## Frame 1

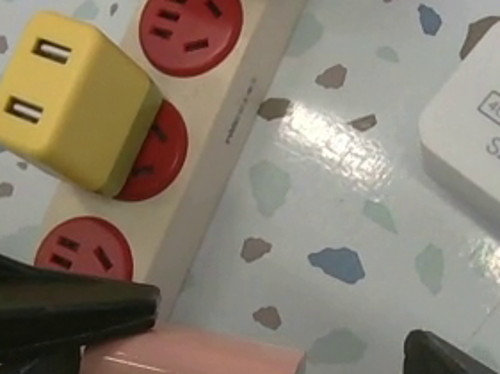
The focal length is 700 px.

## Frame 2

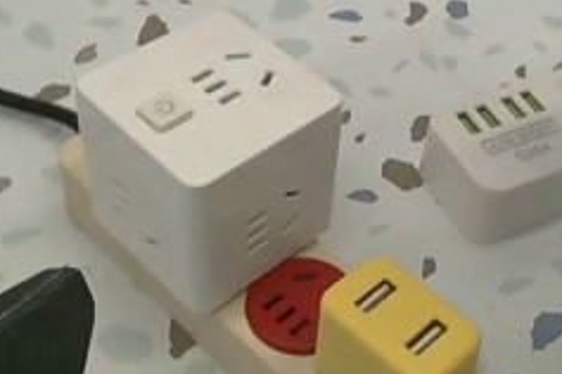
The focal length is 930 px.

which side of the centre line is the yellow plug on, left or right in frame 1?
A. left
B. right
A
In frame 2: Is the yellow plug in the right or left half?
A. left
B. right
B
